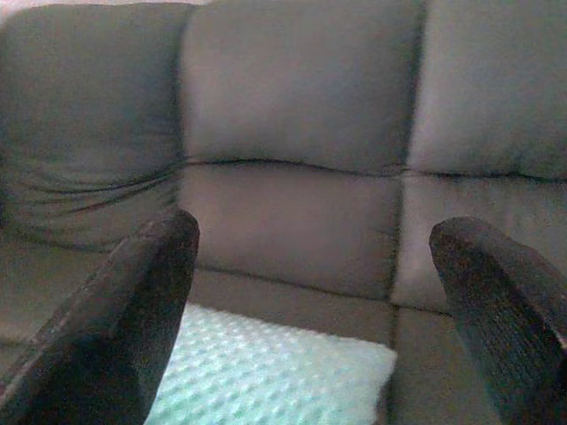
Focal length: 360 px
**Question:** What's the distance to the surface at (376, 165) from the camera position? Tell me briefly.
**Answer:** Roughly 72.6 cm.

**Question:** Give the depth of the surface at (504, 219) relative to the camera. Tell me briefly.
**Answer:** About 65.2 cm.

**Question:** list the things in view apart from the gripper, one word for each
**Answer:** couch, pillow

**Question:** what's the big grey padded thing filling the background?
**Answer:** it's a couch.

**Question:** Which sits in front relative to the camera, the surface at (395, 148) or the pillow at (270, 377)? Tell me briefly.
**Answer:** The pillow at (270, 377) is nearer the lens.

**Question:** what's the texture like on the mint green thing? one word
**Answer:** bumpy

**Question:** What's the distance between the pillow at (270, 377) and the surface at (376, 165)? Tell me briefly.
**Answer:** Estimated: 46.0 cm.

